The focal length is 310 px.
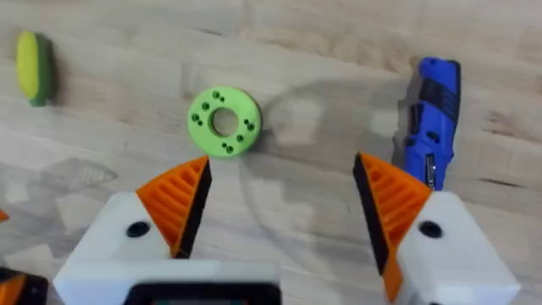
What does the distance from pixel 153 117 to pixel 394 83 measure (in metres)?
0.307

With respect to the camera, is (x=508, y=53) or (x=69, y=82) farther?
(x=69, y=82)

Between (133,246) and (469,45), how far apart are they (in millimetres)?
415

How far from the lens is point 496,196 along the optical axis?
39.1cm

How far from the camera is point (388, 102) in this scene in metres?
0.385

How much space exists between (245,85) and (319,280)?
0.908ft

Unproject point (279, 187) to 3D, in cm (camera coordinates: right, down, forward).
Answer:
(0.7, 5.2, 40.3)

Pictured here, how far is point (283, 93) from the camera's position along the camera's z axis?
390 millimetres

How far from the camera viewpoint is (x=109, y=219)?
0.517ft

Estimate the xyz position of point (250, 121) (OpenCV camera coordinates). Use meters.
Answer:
(-0.030, -0.032, 0.376)

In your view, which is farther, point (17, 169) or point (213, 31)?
point (17, 169)

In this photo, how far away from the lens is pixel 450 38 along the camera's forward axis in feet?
1.225

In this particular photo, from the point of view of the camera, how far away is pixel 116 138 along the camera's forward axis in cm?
40.7

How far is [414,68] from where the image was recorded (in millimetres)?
379

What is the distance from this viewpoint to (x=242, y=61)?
0.389 m

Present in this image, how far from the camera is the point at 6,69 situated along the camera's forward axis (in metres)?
0.405

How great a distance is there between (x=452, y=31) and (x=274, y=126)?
0.798 ft

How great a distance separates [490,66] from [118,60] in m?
0.463

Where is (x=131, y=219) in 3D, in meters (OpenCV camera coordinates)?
(-0.074, 0.037, 0.160)

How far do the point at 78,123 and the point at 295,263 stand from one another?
0.342m
